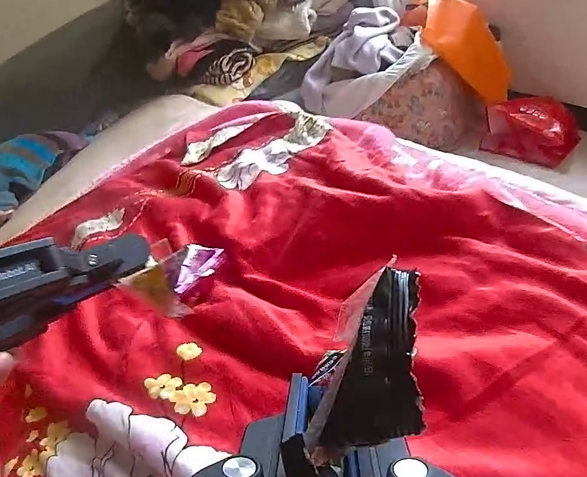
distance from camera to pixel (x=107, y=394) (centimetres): 25
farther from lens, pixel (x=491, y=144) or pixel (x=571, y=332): pixel (x=491, y=144)
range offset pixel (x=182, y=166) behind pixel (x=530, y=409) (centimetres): 44
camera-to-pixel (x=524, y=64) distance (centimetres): 129
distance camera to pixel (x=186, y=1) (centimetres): 145
